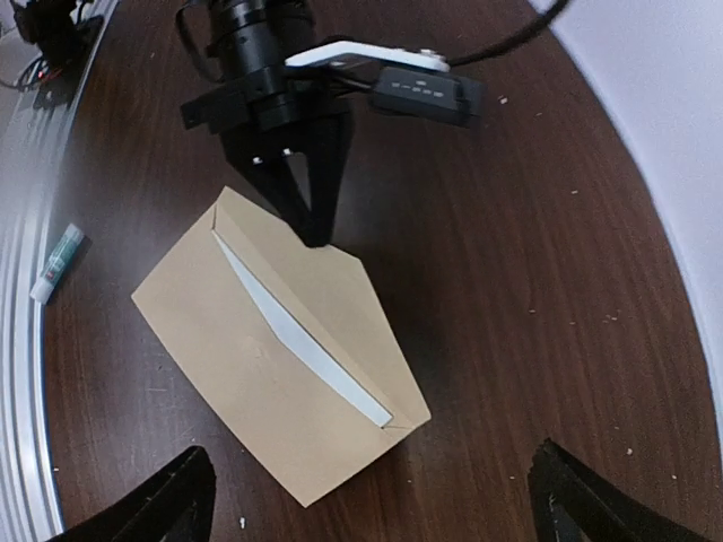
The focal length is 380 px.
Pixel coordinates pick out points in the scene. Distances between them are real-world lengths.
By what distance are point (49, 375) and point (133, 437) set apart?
10.9 centimetres

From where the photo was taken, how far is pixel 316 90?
17.2cm

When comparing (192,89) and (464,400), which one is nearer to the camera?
(464,400)

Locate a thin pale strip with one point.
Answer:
(298, 344)

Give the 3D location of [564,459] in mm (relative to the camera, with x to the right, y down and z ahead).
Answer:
(49, 47, 78)

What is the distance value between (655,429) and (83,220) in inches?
24.72

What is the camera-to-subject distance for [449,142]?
38.0 cm

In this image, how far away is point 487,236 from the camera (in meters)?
0.347

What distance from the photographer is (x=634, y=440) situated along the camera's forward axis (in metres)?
0.292

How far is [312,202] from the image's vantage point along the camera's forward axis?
8.11 inches

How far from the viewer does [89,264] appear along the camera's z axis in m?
0.299

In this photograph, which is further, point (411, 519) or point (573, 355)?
point (573, 355)

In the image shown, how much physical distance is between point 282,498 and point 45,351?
0.845 feet

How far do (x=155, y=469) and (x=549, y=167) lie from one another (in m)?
0.486

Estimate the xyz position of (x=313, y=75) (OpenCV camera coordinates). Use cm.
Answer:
(-2.6, -9.2, 16.6)

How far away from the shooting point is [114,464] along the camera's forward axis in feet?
0.804

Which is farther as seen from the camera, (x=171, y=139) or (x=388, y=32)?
(x=388, y=32)

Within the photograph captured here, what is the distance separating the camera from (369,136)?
37.2 cm
